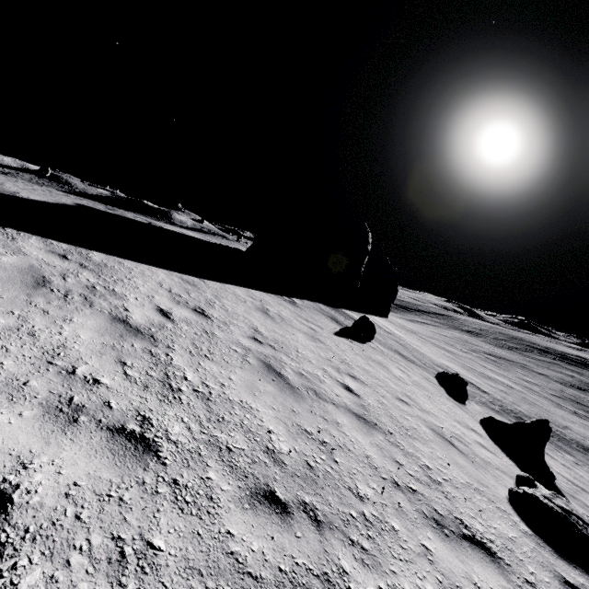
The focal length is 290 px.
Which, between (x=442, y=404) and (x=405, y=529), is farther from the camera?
(x=442, y=404)

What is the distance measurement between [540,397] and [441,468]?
1056 inches

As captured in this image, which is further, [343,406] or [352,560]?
[343,406]

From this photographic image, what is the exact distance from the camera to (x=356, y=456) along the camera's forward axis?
4.16 meters

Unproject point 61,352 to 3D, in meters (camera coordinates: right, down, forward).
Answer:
(-2.55, 0.64, 3.21)

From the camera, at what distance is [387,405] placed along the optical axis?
680cm

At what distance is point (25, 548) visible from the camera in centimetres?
162

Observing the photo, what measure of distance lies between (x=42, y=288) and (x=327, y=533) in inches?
190

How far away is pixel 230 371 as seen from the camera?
4734 millimetres

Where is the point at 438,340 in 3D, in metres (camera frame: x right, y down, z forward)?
(17.12, 5.41, 35.00)

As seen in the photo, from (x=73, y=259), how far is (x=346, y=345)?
826cm

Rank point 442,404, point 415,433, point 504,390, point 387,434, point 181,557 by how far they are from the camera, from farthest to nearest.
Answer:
point 504,390
point 442,404
point 415,433
point 387,434
point 181,557

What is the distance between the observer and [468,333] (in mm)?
57219

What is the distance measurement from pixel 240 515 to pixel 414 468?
3.30m

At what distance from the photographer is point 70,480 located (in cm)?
206

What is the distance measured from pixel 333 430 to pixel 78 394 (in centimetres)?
337

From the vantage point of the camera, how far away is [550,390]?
94.0 ft

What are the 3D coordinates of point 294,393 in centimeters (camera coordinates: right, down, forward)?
(-1, 171, 508)

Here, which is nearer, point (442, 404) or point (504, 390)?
point (442, 404)

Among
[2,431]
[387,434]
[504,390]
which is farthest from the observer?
[504,390]

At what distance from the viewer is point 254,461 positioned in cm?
310

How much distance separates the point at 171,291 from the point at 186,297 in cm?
37

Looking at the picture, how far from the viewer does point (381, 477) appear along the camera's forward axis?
3.96 meters
